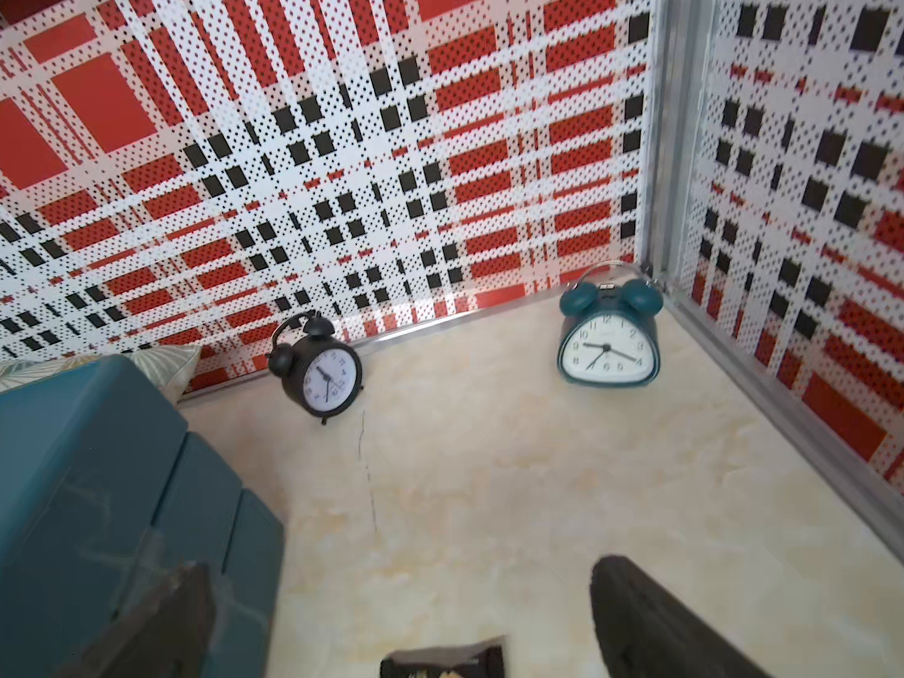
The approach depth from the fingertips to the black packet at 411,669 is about 10 cm.
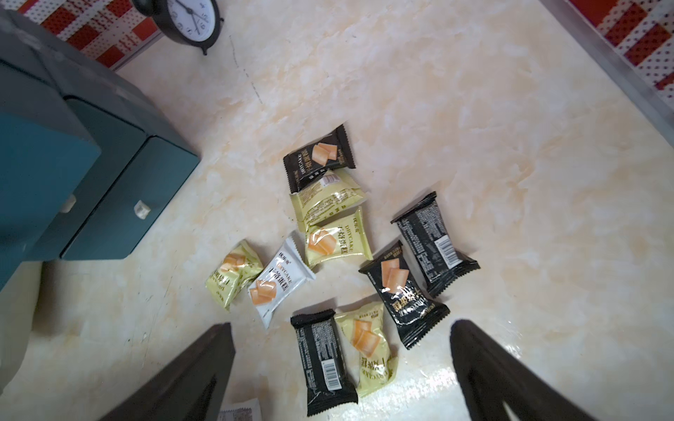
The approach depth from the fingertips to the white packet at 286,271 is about 15 cm.
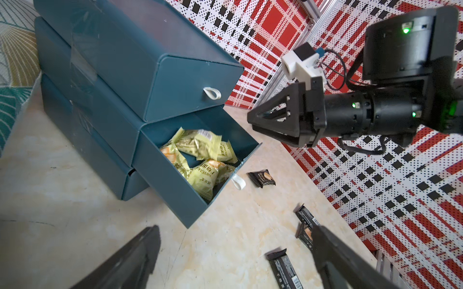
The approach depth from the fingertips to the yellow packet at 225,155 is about 21 cm.
